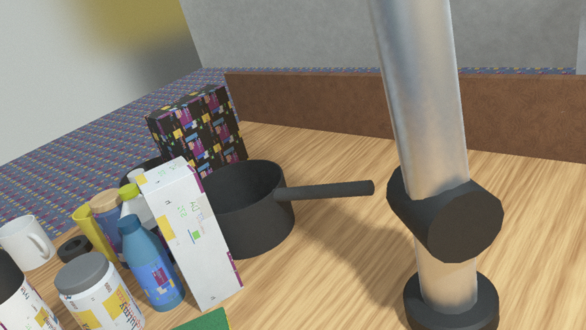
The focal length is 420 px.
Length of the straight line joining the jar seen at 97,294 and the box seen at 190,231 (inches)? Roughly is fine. About 6 inches.
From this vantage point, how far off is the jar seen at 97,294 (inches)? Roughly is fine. About 21 inches.
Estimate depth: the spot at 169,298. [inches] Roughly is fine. About 25 inches.
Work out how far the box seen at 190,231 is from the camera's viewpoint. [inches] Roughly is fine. About 22 inches.
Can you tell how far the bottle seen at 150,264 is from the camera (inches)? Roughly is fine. About 23 inches.
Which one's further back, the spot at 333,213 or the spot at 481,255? The spot at 333,213.
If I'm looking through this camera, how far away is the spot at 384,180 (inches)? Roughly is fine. About 31 inches.
